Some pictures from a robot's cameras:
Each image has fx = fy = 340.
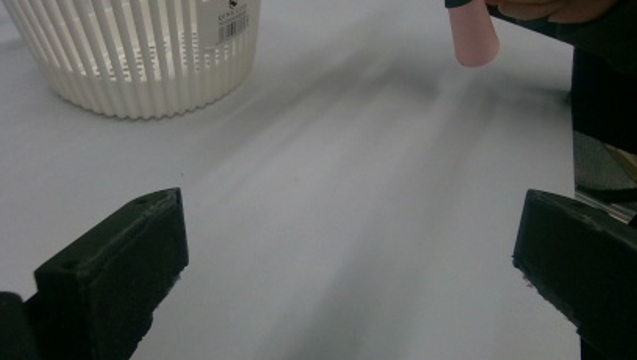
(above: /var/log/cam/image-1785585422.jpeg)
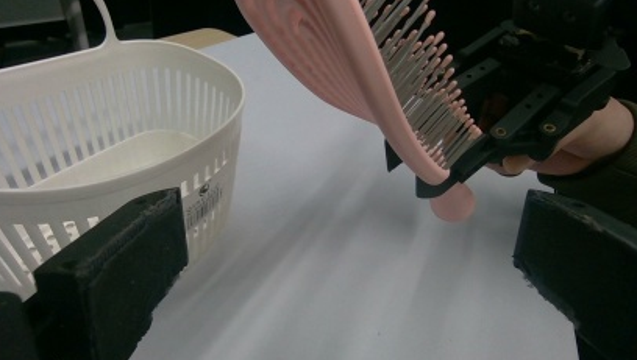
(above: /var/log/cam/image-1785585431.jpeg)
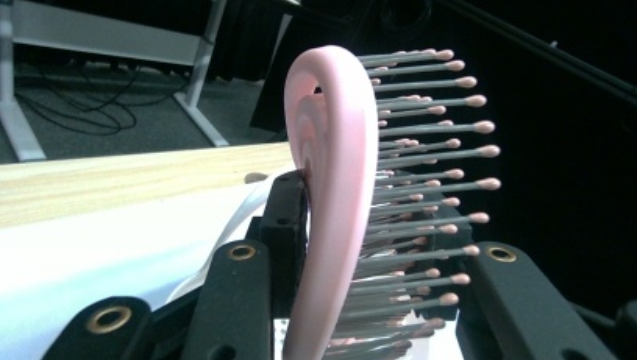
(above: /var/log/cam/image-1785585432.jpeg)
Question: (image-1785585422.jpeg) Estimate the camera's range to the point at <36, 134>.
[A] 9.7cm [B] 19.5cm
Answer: B

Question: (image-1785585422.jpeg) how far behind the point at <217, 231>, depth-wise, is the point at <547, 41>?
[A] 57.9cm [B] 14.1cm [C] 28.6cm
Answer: C

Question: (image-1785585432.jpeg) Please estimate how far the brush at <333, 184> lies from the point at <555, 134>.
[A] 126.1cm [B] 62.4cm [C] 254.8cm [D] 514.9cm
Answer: A

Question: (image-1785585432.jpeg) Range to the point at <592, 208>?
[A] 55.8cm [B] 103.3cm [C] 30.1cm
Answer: B

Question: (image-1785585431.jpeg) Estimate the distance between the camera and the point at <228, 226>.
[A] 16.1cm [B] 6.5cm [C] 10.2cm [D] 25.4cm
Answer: D

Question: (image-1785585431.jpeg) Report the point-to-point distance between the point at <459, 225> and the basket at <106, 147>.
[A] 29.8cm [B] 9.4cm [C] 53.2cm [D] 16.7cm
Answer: A

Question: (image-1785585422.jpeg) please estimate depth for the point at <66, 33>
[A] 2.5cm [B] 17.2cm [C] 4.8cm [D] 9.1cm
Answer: B

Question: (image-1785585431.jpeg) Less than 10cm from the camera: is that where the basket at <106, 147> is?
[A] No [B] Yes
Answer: A

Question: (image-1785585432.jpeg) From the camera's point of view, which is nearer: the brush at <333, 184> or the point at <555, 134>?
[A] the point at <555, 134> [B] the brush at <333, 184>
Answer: B

